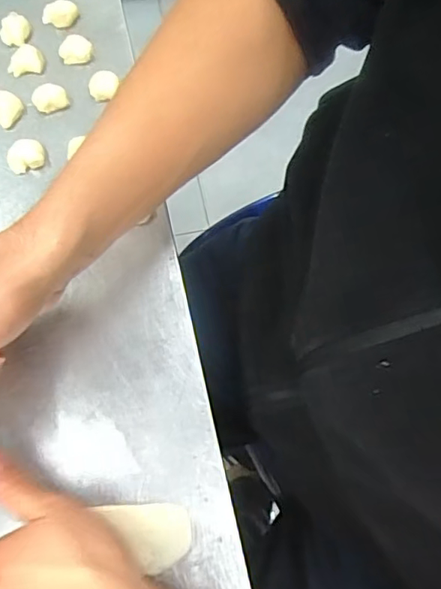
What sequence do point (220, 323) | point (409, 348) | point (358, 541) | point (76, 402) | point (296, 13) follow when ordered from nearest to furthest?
point (409, 348) → point (296, 13) → point (76, 402) → point (358, 541) → point (220, 323)

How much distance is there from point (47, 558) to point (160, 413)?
11.1 centimetres

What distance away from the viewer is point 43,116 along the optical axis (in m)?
0.434

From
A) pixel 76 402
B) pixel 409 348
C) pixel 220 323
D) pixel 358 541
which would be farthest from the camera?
pixel 220 323

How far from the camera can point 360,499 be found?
0.366 metres

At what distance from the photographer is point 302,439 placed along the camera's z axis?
0.422 metres

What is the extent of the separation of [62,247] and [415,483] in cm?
20.9

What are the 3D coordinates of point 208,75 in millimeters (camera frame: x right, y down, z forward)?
(-8, -131, 311)

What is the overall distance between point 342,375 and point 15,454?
221 mm

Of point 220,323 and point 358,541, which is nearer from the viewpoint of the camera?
point 358,541

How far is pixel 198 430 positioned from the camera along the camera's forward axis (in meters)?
0.377

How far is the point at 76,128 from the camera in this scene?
43.5 cm

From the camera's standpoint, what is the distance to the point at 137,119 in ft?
0.995

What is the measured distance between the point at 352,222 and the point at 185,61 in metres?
0.133

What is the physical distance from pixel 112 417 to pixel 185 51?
0.798 ft

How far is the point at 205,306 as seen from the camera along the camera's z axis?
545 mm

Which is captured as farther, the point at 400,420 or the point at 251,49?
the point at 251,49

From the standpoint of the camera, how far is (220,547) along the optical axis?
1.181 feet

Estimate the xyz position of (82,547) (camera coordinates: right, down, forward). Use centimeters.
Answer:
(-7.8, 13.8, 30.9)

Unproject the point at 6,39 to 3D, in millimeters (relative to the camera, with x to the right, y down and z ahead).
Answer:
(-192, -229, 450)

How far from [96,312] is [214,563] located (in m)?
0.181

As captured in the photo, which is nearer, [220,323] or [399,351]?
[399,351]

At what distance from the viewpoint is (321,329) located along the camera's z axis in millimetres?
316
